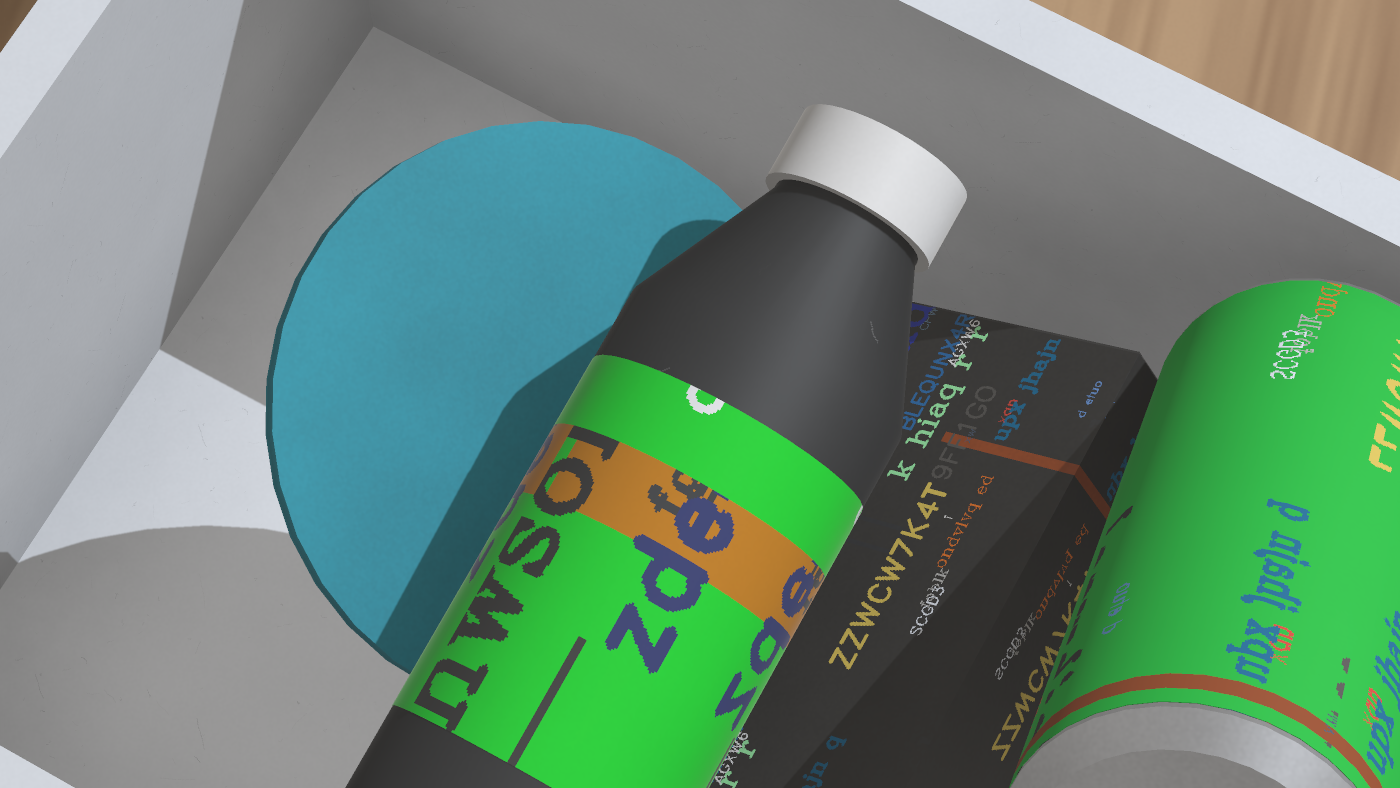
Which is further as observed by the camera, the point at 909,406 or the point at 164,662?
the point at 164,662

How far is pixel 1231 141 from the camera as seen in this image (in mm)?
497

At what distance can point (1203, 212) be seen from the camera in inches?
20.30

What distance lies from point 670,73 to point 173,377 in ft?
0.388

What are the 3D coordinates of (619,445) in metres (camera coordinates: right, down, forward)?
(-0.012, 0.008, 0.460)

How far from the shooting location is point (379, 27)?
632 millimetres

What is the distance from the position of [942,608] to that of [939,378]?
0.047 m

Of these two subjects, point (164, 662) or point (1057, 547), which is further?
point (164, 662)

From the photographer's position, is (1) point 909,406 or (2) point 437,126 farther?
(2) point 437,126

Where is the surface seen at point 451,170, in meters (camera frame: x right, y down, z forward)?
(-0.041, -0.037, 0.498)

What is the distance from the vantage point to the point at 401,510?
1.608ft

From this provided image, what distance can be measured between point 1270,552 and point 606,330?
0.427 feet

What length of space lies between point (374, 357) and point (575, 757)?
0.081 m

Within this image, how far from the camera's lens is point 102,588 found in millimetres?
590

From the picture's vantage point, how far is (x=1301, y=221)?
501 mm

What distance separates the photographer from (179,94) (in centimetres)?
55.2

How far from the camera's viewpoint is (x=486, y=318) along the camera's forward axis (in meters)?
0.498
